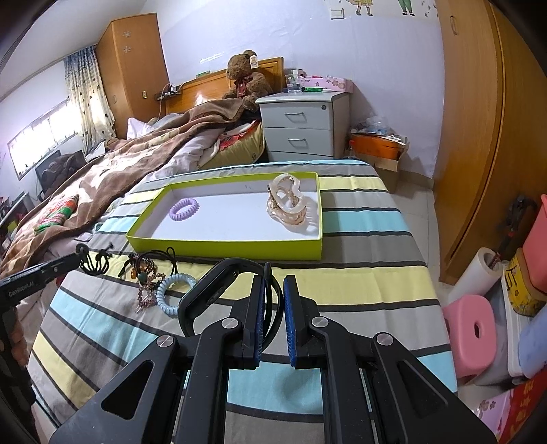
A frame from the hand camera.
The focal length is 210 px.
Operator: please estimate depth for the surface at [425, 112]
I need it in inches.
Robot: 34.4 in, roughly.
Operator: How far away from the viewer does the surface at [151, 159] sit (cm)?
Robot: Roughly 87.1 cm.
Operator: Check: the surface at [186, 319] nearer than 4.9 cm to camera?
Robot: No
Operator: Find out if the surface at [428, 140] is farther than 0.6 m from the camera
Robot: Yes
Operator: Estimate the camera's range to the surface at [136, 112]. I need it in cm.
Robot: That's 158.7 cm.
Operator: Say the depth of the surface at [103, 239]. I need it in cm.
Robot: It's about 32.5 cm away.
